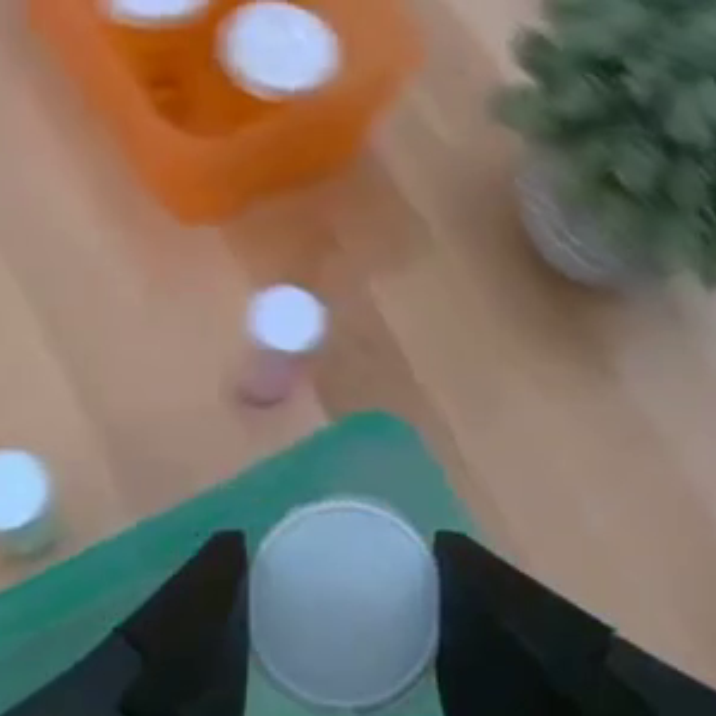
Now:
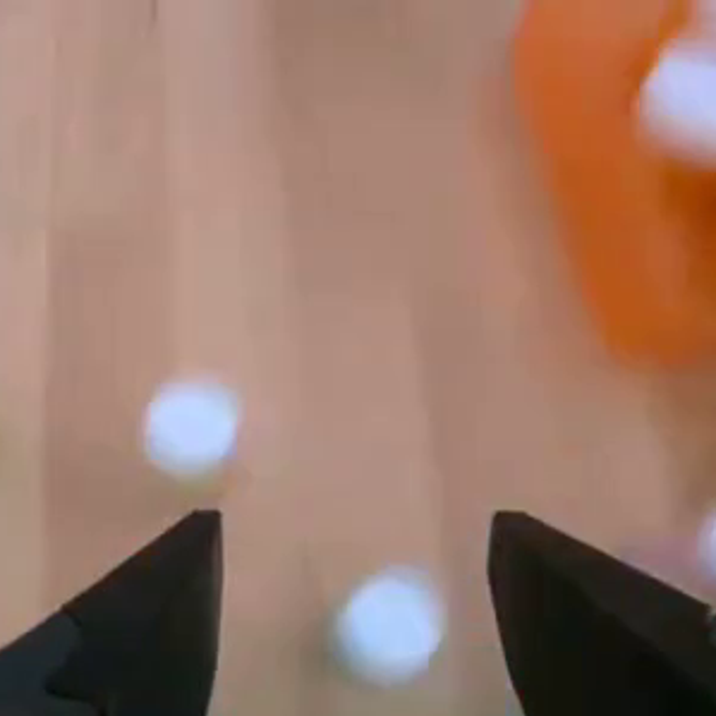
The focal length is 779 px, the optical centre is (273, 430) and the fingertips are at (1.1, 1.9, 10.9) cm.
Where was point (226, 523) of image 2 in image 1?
out of view
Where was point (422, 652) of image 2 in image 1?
[40, 503]
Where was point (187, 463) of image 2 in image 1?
out of view
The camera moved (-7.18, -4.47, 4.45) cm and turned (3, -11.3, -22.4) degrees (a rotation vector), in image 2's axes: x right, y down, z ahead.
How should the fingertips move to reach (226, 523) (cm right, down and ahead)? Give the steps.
Same point in image 1: out of view, so can't triangulate
Depth by eye: about 27.4 cm
Right of the camera = (x - centre x) * depth / focal length = (226 - 273) * 27.4 / 779 = -1.7 cm
Down from the camera = (y - centre y) * depth / focal length = (523 - 430) * 27.4 / 779 = 3.3 cm
Offset = (right, down, depth) - fingertips = (-1.7, 3.3, 27.4) - (1.1, 1.9, 10.9) = (-2.8, 1.4, 16.5) cm
Would the fingertips close on that exact spot? no
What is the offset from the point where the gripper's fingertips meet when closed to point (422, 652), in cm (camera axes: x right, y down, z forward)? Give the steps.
Same point in image 1: (40, 503)
Lens distortion: small
With the camera's turn undone = (40, 503) rotated by (-3, 11.3, 22.4) degrees = (178, 478)
Parallax in x = 178 - 422 = -244 px
Pixels from centre = 178 - 273 = -95 px
Depth = (focal length * move right - pixels from centre * move ahead) / parallax = (779 * (-7.18) - (-95) * 4.45) / (-244) = (-5593.22 - (-422.75)) / (-244) = -5170.47 / (-244) = 21.2 cm
Right of the camera = (x - centre x) * depth / focal length = (422 - 273) * 21.2 / 779 = 4.1 cm
Down from the camera = (y - centre y) * depth / focal length = (652 - 430) * 21.2 / 779 = 6.0 cm
Offset = (right, down, depth) - fingertips = (4.1, 6.0, 21.2) - (1.1, 1.9, 10.9) = (3.0, 4.1, 10.3) cm
Would the fingertips close on that exact spot? no
